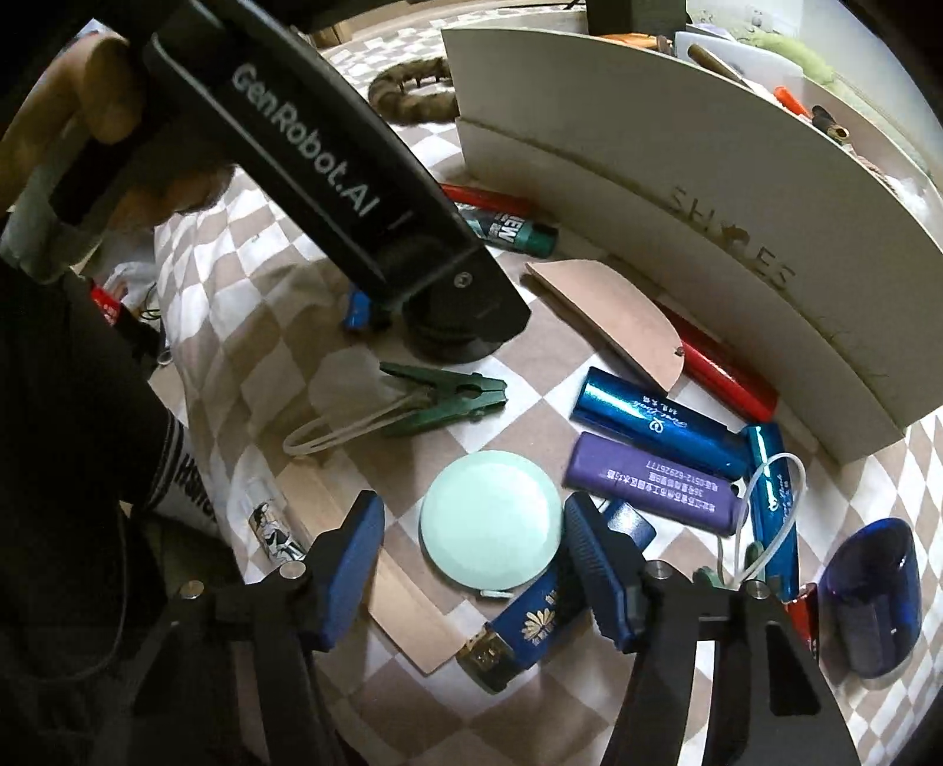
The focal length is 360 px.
depth order the round mint-green disc vs the green clip - farther: green clip
true width of the round mint-green disc (meters): 0.049
the purple lighter camera range (meters): 0.120
